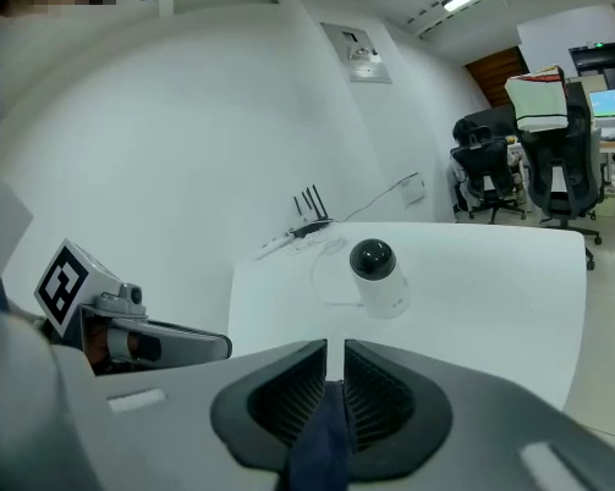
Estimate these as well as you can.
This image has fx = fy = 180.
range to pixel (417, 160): 1.275 m
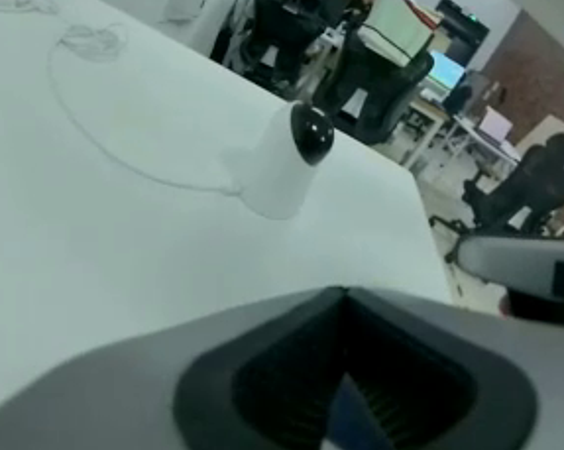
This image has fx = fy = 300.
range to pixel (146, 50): 0.438 m
